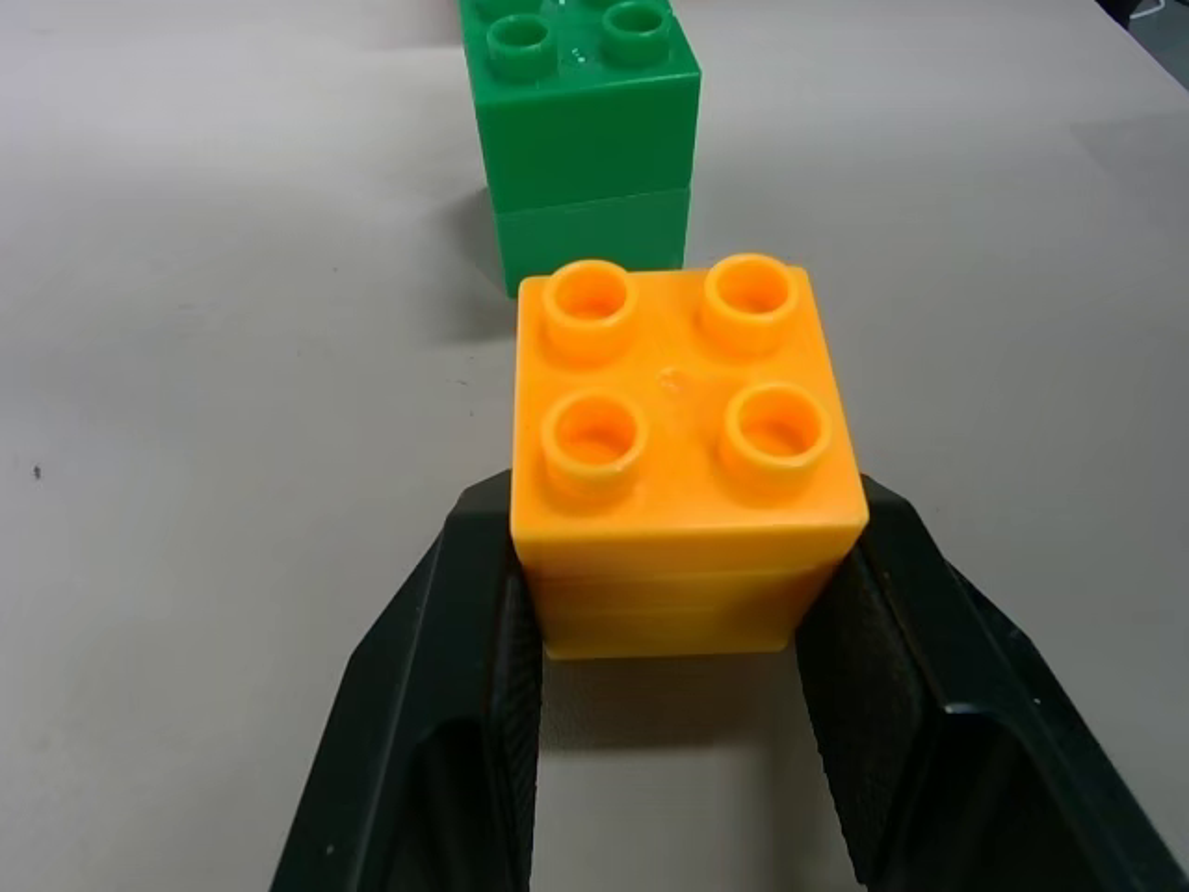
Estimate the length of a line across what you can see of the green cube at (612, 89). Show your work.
Real span ≈ 3.0 cm
Opposite edges: (475, 108), (700, 77)
Span in the image = sqrt((700 - 475)^2 + (108 - 77)^2) = 227 px
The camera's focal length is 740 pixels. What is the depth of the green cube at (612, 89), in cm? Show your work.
Depth = focal length * real span / span in the image = 740 * 3.0 / 227 = 9.8 cm
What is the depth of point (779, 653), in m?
0.08
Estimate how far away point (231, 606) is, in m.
0.09
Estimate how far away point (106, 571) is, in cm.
9.7
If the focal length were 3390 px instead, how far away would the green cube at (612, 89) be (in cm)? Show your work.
Depth = focal length * real span / span in the image = 3390 * 3.0 / 227 = 44.8 cm
